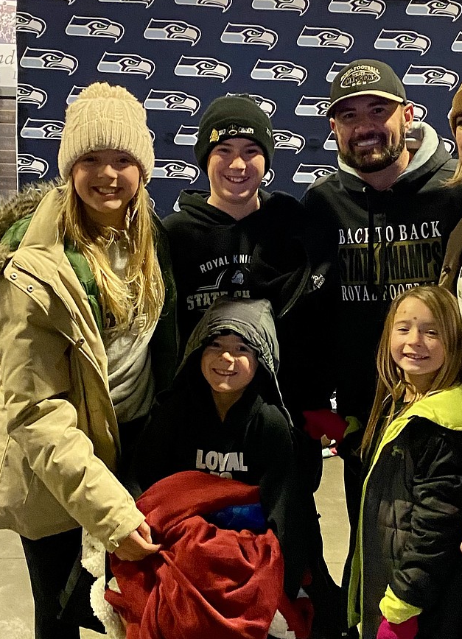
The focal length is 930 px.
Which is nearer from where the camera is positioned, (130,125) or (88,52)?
(130,125)

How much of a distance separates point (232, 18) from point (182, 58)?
1.30ft

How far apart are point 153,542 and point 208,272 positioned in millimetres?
609

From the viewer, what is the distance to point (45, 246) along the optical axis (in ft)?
6.18

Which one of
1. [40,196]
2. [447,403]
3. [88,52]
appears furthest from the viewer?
[88,52]

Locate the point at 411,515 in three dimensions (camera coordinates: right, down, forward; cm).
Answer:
(35, 38, 179)

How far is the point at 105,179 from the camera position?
1895 millimetres

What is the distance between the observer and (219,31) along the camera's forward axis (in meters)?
5.90

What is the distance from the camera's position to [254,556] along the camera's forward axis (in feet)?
5.96

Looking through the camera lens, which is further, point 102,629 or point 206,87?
point 206,87

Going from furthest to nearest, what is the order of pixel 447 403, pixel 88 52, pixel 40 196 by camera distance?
pixel 88 52 > pixel 40 196 > pixel 447 403

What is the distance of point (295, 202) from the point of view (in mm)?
2176

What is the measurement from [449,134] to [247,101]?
435 cm

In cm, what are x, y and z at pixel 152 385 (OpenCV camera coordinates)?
(-17, 15, 207)

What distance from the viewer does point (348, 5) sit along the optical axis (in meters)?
5.88

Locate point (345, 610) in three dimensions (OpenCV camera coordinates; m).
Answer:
(0.26, 0.67, 2.11)

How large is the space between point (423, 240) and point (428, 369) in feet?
1.25

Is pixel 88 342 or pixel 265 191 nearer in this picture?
pixel 88 342

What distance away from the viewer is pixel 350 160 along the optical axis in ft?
6.91

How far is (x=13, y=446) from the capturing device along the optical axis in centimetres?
195

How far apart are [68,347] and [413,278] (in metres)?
0.79

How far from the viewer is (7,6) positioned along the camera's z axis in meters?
7.97

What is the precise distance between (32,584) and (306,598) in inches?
24.3
